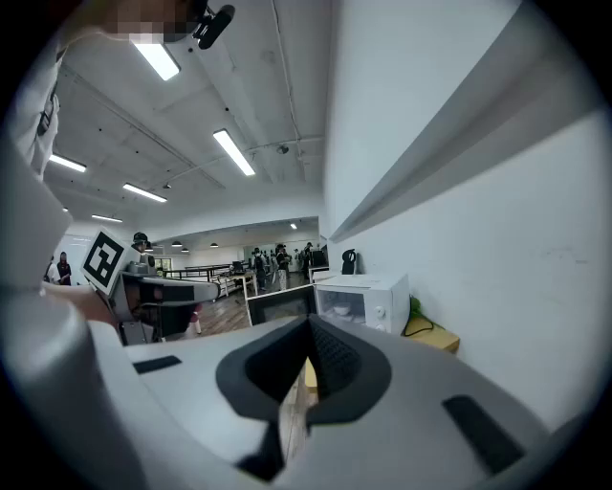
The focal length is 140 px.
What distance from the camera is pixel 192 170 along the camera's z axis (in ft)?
8.471

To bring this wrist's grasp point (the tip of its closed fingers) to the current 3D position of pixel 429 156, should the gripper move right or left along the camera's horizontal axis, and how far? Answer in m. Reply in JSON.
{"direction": "right", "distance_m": 0.515}

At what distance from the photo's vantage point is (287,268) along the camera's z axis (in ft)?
15.397

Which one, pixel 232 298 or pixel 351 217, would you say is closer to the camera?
pixel 351 217

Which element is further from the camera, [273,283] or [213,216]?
[273,283]

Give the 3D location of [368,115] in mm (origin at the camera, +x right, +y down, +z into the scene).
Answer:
(338, -724, 613)

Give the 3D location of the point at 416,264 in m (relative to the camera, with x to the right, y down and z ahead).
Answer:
(0.598, 0.111, 0.686)

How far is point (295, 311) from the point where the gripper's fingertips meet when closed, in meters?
0.701

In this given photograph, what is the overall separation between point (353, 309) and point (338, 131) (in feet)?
5.378

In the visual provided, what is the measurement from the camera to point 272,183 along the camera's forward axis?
3765mm

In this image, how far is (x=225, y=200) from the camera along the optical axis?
12.399 feet

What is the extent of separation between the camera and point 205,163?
2409mm

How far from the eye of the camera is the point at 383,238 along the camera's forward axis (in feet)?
3.490

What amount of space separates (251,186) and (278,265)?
2569 mm

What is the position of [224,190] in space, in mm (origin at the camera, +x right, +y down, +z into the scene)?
(-2488, -1587, 3785)

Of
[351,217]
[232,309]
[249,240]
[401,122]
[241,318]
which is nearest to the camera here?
[401,122]

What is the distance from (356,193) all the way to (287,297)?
93.5 cm

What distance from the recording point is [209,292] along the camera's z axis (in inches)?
6.34

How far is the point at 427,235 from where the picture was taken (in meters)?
0.582

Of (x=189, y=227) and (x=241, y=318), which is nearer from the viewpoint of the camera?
(x=241, y=318)

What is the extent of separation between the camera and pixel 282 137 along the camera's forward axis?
2.157 m

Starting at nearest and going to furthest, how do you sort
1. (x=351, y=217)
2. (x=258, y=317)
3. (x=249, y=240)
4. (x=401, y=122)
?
(x=401, y=122) → (x=258, y=317) → (x=351, y=217) → (x=249, y=240)

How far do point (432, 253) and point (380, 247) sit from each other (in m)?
0.586

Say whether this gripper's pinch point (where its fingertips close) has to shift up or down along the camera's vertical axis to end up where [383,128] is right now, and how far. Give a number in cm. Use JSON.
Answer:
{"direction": "up", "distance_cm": 59.1}

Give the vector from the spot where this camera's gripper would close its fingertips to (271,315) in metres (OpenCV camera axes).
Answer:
(-0.177, 0.297, 0.554)

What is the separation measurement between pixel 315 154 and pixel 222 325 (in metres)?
3.836

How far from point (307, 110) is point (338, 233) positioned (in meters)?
2.064
